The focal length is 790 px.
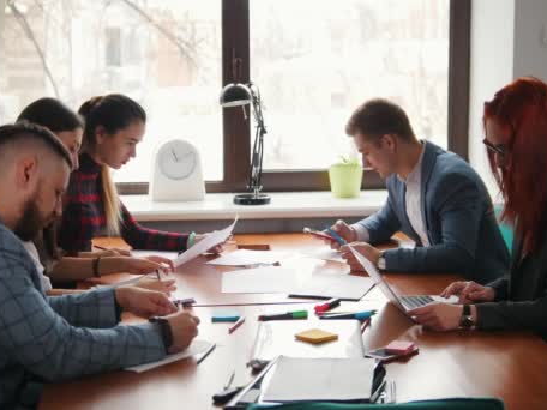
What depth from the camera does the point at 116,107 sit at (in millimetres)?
2599

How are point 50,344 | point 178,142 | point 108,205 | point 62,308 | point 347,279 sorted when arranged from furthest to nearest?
point 178,142
point 108,205
point 347,279
point 62,308
point 50,344

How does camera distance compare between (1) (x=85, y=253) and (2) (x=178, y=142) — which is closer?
(1) (x=85, y=253)

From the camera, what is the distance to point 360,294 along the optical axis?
2018 millimetres

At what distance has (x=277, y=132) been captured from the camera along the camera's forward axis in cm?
369

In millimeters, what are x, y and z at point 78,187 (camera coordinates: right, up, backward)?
(-637, 57, -2561)

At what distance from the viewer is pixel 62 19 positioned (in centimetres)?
353

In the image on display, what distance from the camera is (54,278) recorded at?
2282 millimetres

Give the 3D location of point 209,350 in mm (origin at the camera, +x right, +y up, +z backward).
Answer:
(-127, -289, -1561)

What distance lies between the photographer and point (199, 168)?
347 centimetres

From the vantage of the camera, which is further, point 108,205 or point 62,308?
point 108,205

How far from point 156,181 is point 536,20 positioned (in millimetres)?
1759

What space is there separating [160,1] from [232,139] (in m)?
0.70

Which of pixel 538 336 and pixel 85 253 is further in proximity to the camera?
pixel 85 253

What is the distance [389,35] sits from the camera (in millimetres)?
3690

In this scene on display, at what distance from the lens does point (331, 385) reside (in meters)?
1.29

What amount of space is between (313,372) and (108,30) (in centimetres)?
258

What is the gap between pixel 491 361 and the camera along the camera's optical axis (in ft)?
4.89

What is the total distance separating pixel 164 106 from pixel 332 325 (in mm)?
2139

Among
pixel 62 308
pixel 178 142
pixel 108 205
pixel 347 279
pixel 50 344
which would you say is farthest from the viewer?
pixel 178 142

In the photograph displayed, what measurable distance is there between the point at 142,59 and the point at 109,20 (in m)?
0.22

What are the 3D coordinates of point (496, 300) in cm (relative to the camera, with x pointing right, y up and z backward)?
(56, -24, -200)

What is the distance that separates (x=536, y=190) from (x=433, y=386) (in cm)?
66
